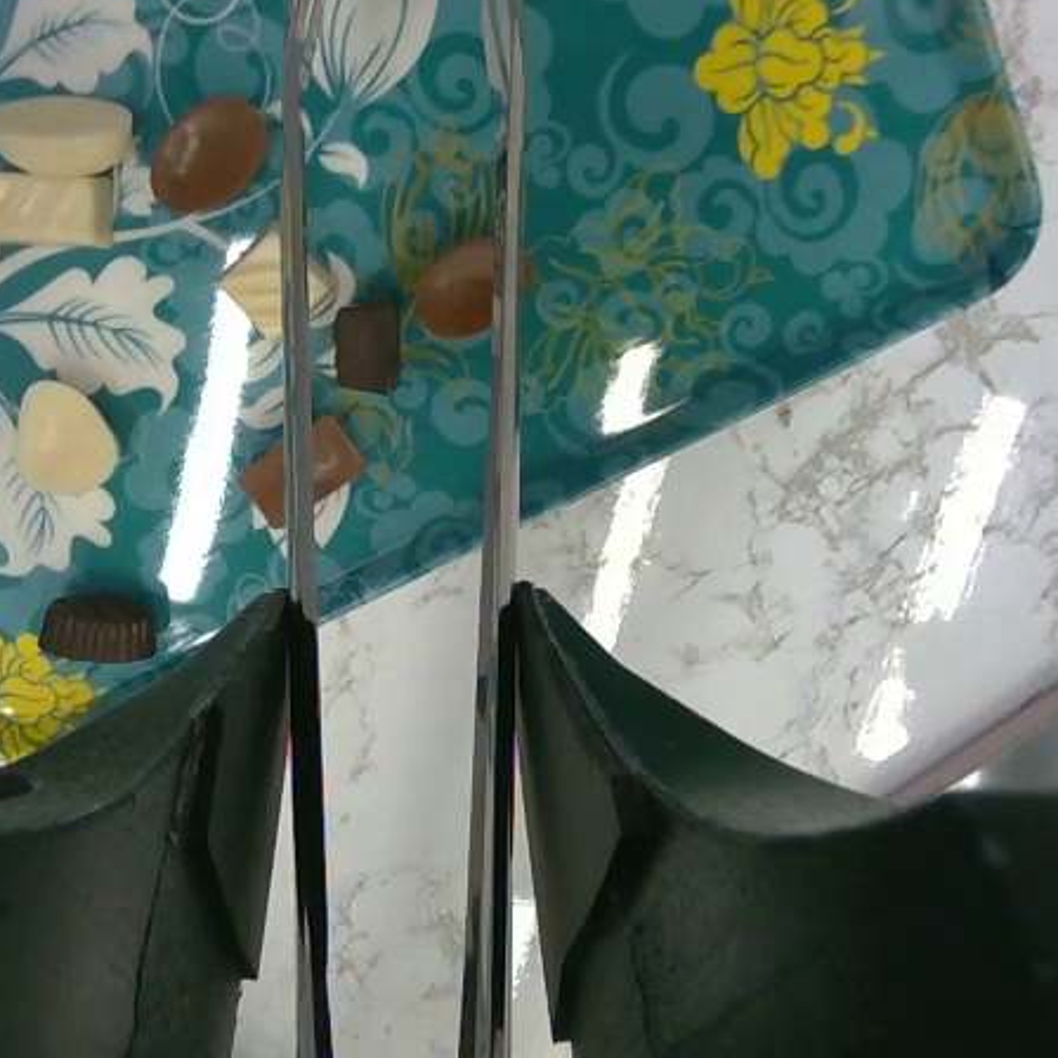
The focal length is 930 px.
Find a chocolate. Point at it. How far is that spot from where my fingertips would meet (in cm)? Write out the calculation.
Where the fingertips would meet: at (399, 610), depth ≈ 14.9 cm
Chocolate: at (211, 154), depth ≈ 25.1 cm
Ahead = object depth − fingertip depth = 25.1 − 14.9 = 10.2 cm
Right of the fingertips ≈ -5.2 cm
Down from the fingertips ≈ -11.1 cm
Distance = √(ahead² + right² + down²) = √(10.2² + (-5.2)² + (-11.1)²) = 15.9 cm
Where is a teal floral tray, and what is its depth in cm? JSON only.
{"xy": [782, 171], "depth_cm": 27.5}
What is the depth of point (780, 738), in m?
0.33
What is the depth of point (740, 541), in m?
0.31
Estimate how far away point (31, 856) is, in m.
0.05
